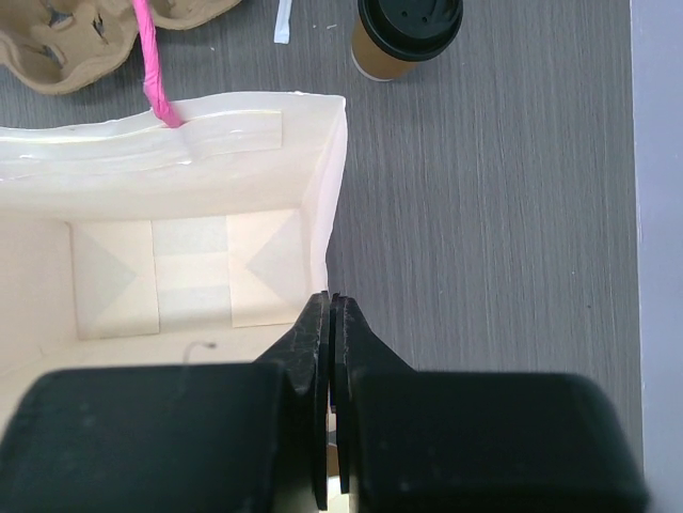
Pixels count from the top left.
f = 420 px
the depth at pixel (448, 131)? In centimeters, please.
about 44.7 centimeters
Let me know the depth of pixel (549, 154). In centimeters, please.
about 47.6 centimeters
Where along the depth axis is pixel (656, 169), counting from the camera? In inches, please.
about 19.0 inches
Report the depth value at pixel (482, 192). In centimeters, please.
about 45.9 centimeters
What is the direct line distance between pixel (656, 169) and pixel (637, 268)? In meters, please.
about 0.120 meters
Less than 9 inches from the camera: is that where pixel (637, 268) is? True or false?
false
